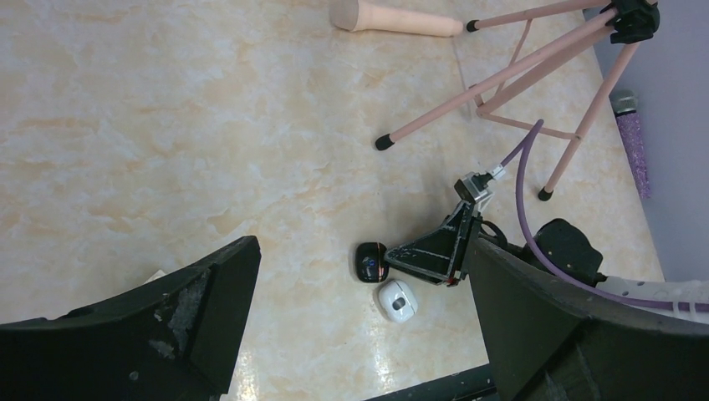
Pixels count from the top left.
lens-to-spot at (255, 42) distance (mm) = 514
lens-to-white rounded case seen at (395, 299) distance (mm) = 471
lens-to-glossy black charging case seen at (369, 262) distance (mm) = 466
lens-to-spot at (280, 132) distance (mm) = 496
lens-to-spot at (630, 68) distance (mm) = 775
